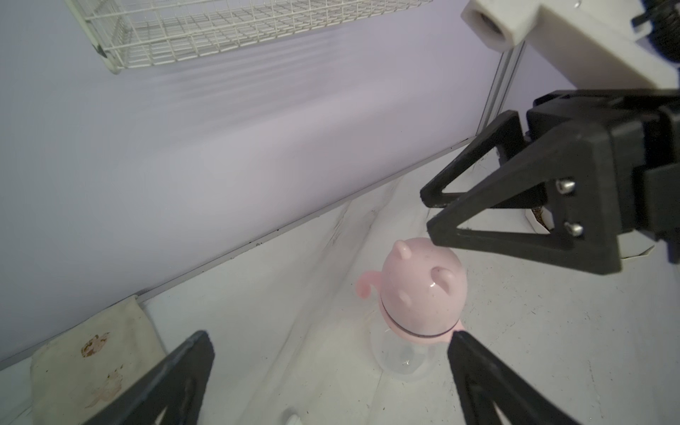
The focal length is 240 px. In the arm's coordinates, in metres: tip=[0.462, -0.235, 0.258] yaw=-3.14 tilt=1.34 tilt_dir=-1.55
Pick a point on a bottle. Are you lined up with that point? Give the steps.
Bottle: at (422, 290)
Going straight down, the gripper lands: below the picture
Offset right in the picture ≈ 0.060 m
Offset up in the picture ≈ 0.058 m
Picture right, in the arm's axes = (cos(yaw), sin(yaw)) = (cos(-3.14), sin(-3.14)) = (-1.000, -0.002)
Picture up, in the arm's axes = (-sin(yaw), cos(yaw)) = (0.002, -1.000)
Move = offset right × picture right + offset up × picture up = 0.060 × (-1.000, -0.002) + 0.058 × (0.002, -1.000) = (-0.060, -0.058) m
New position = tip + move = (0.462, -0.235) + (-0.060, -0.058) = (0.402, -0.293) m
Distance to move = √((-0.060)² + (-0.058)²) = 0.083 m
Lined up (within 0.02 m)? 0.083 ≥ 0.02, so no
